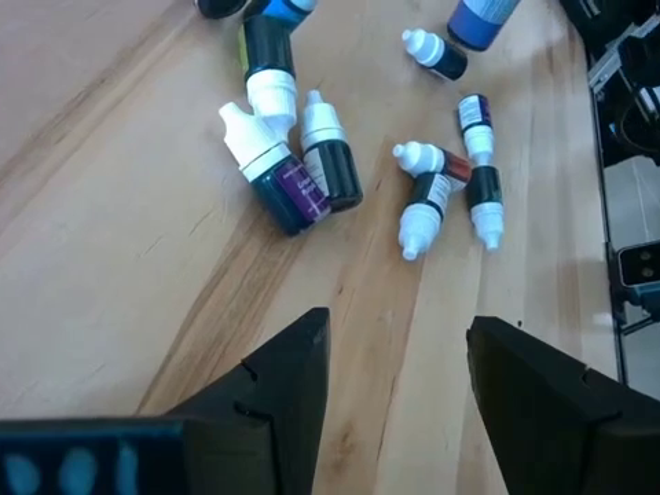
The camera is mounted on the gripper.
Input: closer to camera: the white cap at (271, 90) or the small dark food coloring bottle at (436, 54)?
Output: white cap
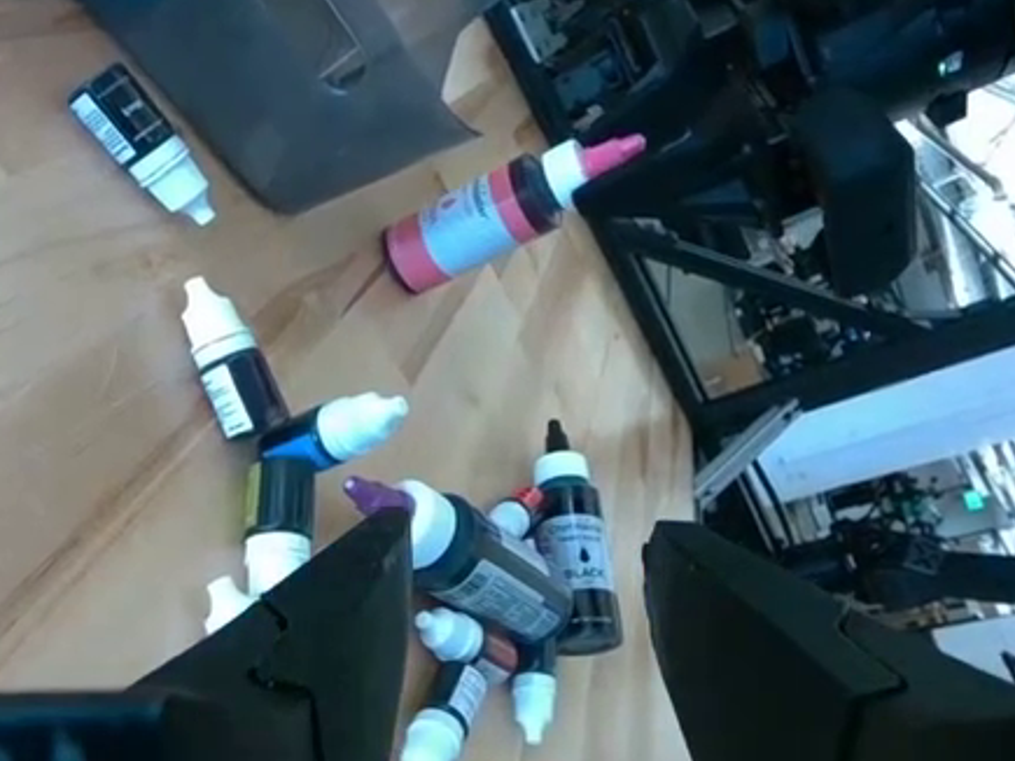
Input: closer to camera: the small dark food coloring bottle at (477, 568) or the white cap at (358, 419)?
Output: white cap
